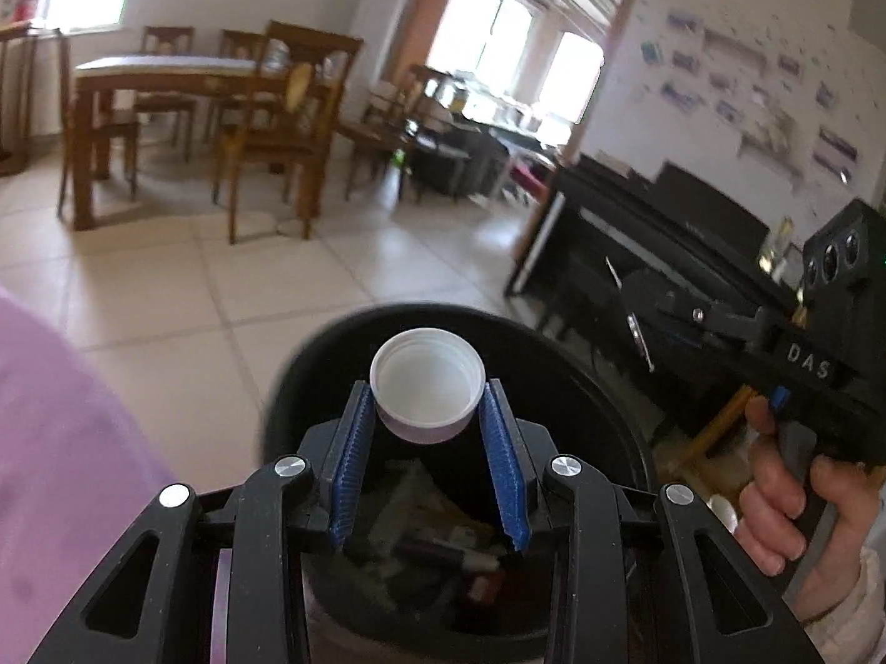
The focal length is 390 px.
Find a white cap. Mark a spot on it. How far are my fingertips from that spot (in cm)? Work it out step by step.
Where the fingertips would meet: pixel (421, 403), depth ≈ 13.1 cm
White cap: pixel (428, 384), depth ≈ 11.8 cm
Forward = object depth − fingertip depth = 11.8 − 13.1 = -1.3 cm
Right of the fingertips ≈ 0.2 cm
Down from the fingertips ≈ -0.9 cm
Total distance = √(forward² + right² + down²) = √((-1.3)² + 0.2² + (-0.9)²) = 1.6 cm
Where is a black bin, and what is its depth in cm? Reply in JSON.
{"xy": [583, 372], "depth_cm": 29.1}
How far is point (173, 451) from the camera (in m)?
0.76
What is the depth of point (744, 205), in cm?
132.1
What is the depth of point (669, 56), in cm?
140.5
